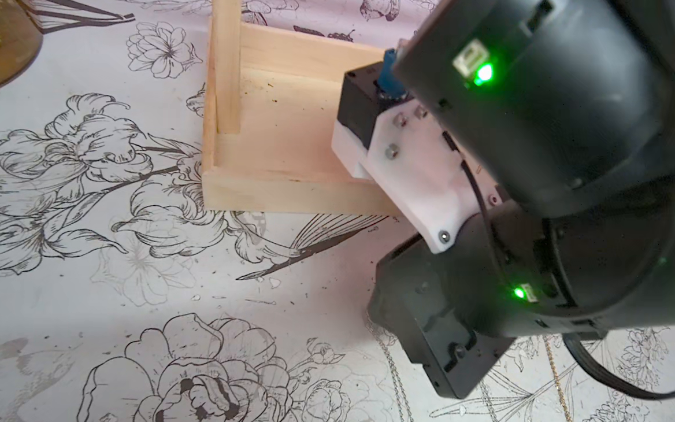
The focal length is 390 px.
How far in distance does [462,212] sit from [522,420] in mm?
165

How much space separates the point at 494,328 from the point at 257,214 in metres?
0.186

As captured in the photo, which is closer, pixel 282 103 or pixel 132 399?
pixel 132 399

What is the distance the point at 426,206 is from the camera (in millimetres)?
175

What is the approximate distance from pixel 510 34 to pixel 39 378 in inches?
10.01

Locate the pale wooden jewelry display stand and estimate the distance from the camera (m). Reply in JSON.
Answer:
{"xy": [279, 145], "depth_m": 0.327}

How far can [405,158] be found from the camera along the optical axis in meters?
0.185

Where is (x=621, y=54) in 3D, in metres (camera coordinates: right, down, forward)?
(0.061, -0.031, 0.079)

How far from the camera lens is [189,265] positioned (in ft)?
0.850

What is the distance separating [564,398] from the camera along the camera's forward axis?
0.841 feet

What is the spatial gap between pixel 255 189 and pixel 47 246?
0.395 ft

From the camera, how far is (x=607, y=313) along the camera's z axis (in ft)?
0.358

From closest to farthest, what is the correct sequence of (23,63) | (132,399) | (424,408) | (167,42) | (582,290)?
(582,290)
(132,399)
(424,408)
(23,63)
(167,42)

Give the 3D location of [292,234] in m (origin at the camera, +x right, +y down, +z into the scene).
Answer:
(-0.031, 0.017, 0.287)

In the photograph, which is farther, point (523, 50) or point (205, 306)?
point (205, 306)

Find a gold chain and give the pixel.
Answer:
(568, 416)

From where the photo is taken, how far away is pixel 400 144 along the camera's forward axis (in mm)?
187

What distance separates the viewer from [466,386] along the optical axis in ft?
0.527

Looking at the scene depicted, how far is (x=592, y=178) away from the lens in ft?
0.294
